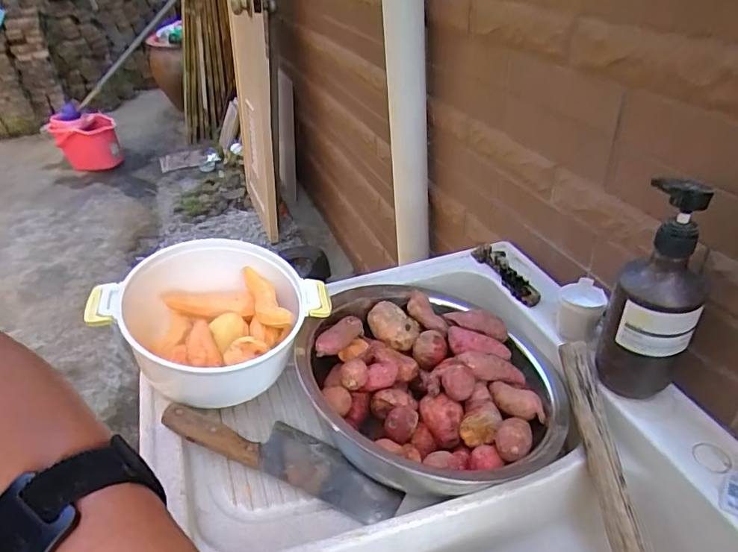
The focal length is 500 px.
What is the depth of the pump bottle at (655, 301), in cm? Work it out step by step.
Endpoints: (696, 180), (626, 397)
Physical span ~ 23.8 cm
Apparent span = sqrt((696 - 626)**2 + (397 - 180)**2) = 228 px
Distance = focal length * physical span / apparent span = 500 * 23.8 / 228 = 52.2 cm
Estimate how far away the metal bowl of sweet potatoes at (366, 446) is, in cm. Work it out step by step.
Endpoints: (302, 386), (565, 388)
Physical span ~ 34.0 cm
Apparent span = sqrt((565 - 302)**2 + (388 - 386)**2) = 263 px
Distance = focal length * physical span / apparent span = 500 * 34.0 / 263 = 64.6 cm
